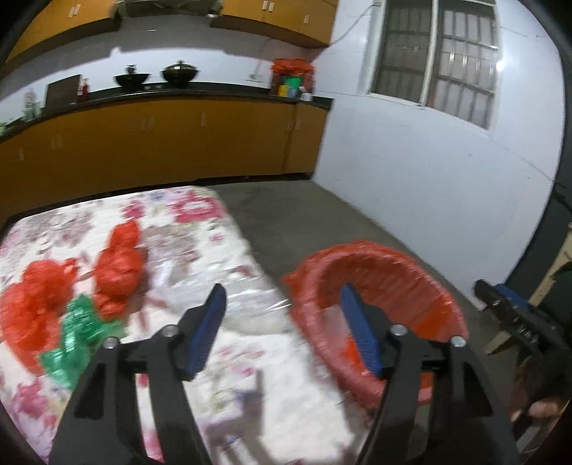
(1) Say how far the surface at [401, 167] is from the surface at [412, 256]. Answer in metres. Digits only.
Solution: 0.63
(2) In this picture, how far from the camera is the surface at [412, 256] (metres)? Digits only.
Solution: 1.32
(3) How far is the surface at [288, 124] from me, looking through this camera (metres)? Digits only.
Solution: 1.70
